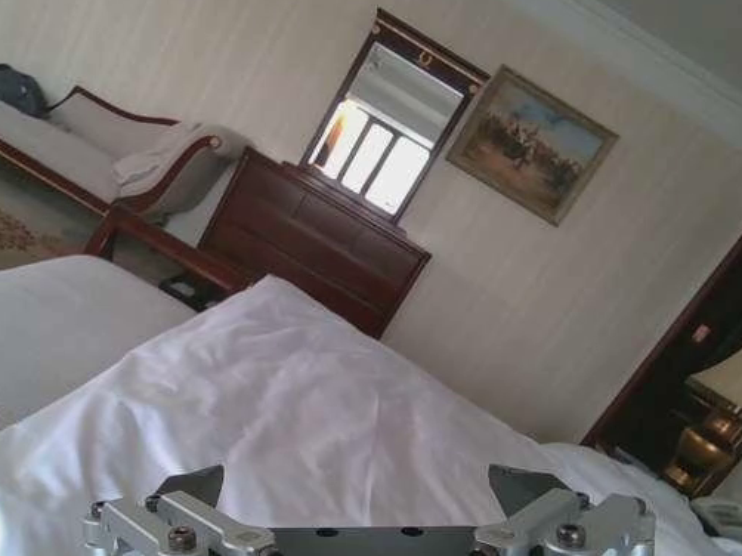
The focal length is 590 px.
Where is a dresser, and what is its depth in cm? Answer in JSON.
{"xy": [280, 224], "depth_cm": 317.5}
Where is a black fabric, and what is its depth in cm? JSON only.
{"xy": [14, 87], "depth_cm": 319.9}
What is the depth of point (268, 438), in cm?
85.8
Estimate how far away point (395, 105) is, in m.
3.378
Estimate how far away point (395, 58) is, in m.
3.315
